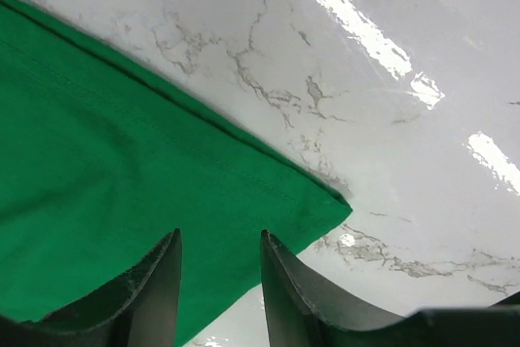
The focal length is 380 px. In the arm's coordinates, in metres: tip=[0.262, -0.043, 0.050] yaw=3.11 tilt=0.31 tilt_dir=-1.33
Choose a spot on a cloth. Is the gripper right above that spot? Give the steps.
Cloth: at (60, 157)
Going straight down, the gripper lands at: (226, 186)
Offset right in the image ≈ -0.078 m
Offset up in the image ≈ 0.014 m
Image right, in the arm's axes = (cos(yaw), sin(yaw)) = (cos(3.11), sin(3.11)) = (-1.000, 0.032)
Image up, in the arm's axes = (-sin(yaw), cos(yaw)) = (-0.032, -1.000)
Move = offset right × image right + offset up × image up = -0.078 × (-1.000, 0.032) + 0.014 × (-0.032, -1.000) = (0.078, -0.016) m
New position = tip + move = (0.262, -0.043) + (0.078, -0.016) = (0.340, -0.059) m
Length of the move = √(0.078² + (-0.016)²) = 0.080 m
Lined up (within 0.02 m)? 0.080 ≥ 0.02, so no
